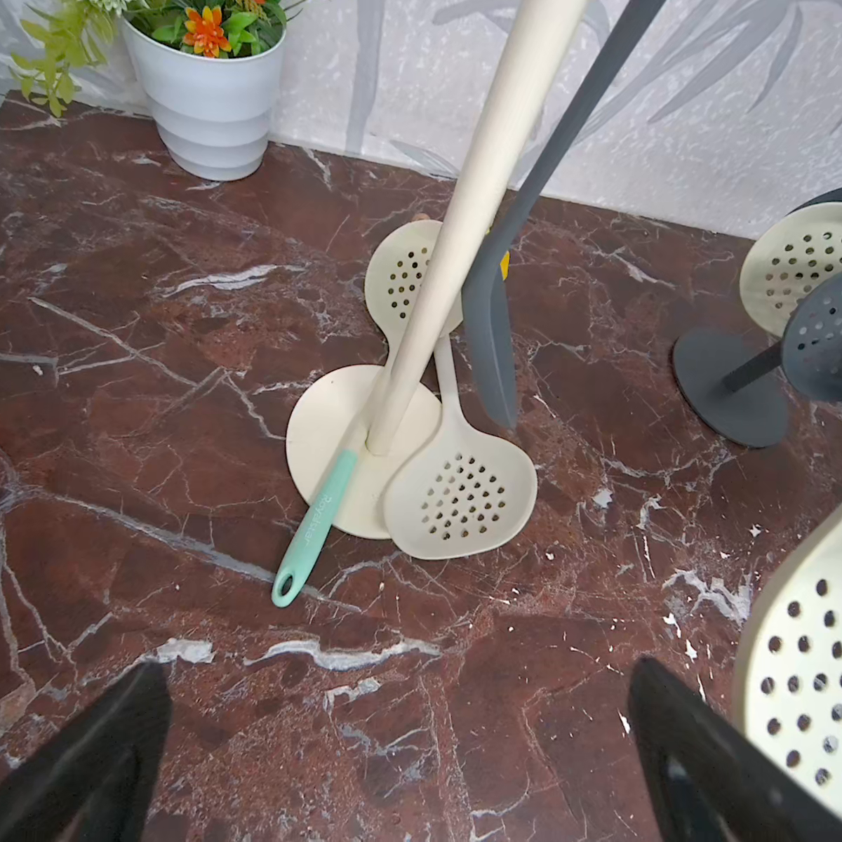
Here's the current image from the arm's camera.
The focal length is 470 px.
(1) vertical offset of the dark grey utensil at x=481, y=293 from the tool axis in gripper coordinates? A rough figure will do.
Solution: up 4 centimeters
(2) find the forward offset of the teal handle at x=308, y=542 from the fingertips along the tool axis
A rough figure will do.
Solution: about 18 centimeters
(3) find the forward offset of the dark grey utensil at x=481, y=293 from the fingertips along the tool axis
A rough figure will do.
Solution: about 16 centimeters
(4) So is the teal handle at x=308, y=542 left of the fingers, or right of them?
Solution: left
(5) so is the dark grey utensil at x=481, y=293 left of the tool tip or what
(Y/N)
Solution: N
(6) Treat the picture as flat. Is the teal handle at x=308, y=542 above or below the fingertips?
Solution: above
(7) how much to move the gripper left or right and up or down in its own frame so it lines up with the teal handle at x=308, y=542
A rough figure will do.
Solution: left 6 centimeters and down 12 centimeters
